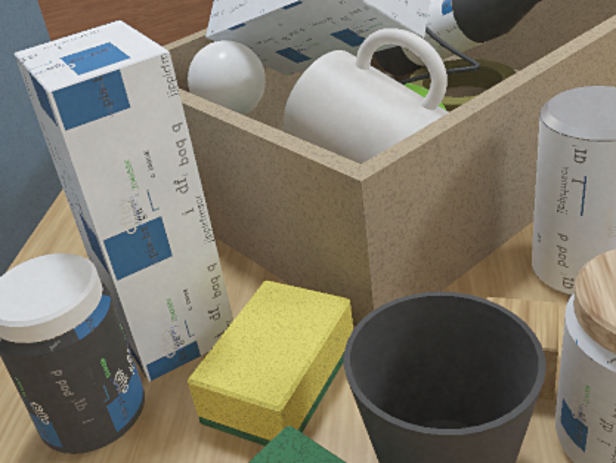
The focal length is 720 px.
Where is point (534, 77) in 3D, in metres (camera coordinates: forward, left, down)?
(0.479, -0.148, -0.101)

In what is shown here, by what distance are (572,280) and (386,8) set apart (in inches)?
8.95

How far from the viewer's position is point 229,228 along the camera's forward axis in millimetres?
558

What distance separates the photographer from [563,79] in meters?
0.505

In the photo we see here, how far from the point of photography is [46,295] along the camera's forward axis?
0.376 m

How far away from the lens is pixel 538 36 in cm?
72.8

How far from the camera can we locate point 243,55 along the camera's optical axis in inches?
23.31

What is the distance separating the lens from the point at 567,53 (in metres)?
0.502

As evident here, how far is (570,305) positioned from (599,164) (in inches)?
4.10

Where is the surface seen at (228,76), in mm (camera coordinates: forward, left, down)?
(584, 65, -127)

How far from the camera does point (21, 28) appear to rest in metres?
0.901

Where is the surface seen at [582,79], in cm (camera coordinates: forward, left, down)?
(52.3, -19.6, -10.9)

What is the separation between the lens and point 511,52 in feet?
2.495

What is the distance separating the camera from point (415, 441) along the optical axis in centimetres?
31.1
